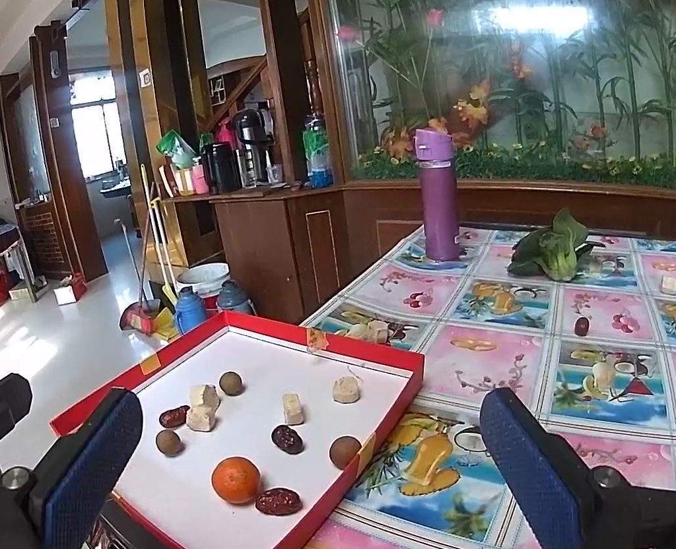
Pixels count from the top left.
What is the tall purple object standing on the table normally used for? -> It is normally used for holding and carrying drinks.
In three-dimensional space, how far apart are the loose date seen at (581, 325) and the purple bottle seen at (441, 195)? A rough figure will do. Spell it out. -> thirteen inches
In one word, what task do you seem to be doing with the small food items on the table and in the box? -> Sorting
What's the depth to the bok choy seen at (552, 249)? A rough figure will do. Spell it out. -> twenty-one inches
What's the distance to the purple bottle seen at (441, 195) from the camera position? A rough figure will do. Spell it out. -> twenty-six inches
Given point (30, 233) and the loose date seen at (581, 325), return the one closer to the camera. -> the loose date seen at (581, 325)
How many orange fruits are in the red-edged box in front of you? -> There is one orange fruit in the box.
